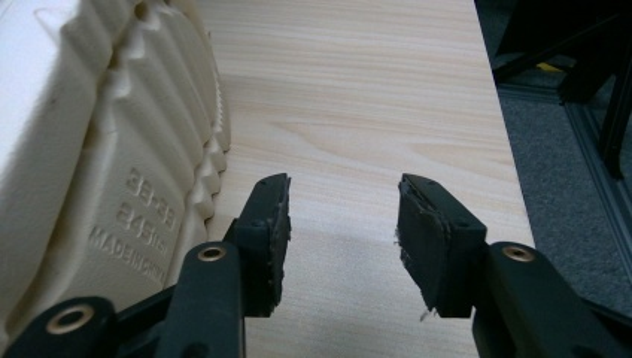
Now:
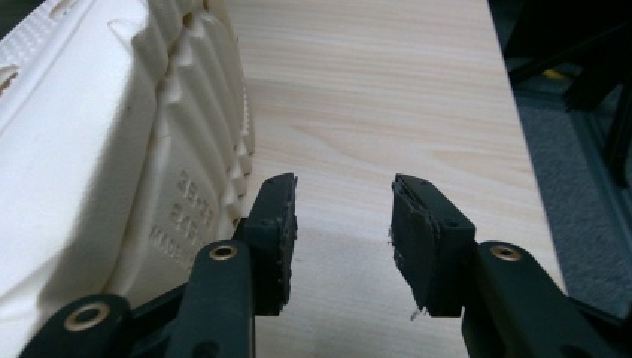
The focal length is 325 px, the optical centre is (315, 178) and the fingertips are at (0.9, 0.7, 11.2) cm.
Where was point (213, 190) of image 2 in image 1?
[177, 188]
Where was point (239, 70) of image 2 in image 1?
[210, 66]
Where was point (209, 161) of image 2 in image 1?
[170, 158]
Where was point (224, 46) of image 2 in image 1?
[188, 40]
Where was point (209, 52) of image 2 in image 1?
[168, 46]
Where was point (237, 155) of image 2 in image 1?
[208, 153]
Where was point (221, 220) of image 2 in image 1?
[188, 219]
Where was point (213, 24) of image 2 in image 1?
[173, 17]
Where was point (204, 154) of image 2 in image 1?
[163, 151]
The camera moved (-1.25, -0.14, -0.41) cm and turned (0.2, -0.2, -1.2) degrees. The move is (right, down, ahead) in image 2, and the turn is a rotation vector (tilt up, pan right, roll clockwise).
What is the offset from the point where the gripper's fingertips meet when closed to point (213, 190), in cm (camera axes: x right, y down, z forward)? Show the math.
Match in image 1: (177, 188)
Lens distortion: small
Without the rotation = (177, 188) rotated by (-0.2, 0.2, 1.2) degrees = (178, 186)
Disparity in x = 178 - 213 = -35 px
Pixels from centre = 178 - 315 = -137 px
Depth = (focal length · move right - pixels from centre · move ahead) / disparity = (325 · (-1.25) - (-137) · (-0.41)) / (-35) = (-406.25 - 56.17) / (-35) = -462.42 / (-35) = 13.2 cm
Right of the camera = (x - centre x) · depth / focal length = (213 - 315) · 13.2 / 325 = -4.1 cm
Down from the camera = (y - centre y) · depth / focal length = (190 - 178) · 13.2 / 325 = 0.5 cm
Offset = (right, down, depth) - fingertips = (-4.1, 0.5, 13.2) - (0.9, 0.7, 11.2) = (-5.0, -0.2, 2.0) cm
Between the fingers? no
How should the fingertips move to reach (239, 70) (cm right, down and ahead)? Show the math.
Match in image 1: (210, 66)
Lens distortion: small
Without the rotation = (210, 66) rotated by (-0.2, 0.2, 1.2) degrees = (214, 65)
Disparity in x = 214 - 239 = -25 px
Pixels from centre = 214 - 315 = -101 px
Depth = (focal length · move right - pixels from centre · move ahead) / disparity = (325 · (-1.25) - (-101) · (-0.41)) / (-25) = (-406.25 - 41.41) / (-25) = -447.66 / (-25) = 17.9 cm
Right of the camera = (x - centre x) · depth / focal length = (239 - 315) · 17.9 / 325 = -4.2 cm
Down from the camera = (y - centre y) · depth / focal length = (70 - 178) · 17.9 / 325 = -5.9 cm
Offset = (right, down, depth) - fingertips = (-4.2, -5.9, 17.9) - (0.9, 0.7, 11.2) = (-5.1, -6.6, 6.7) cm
Between the fingers? no
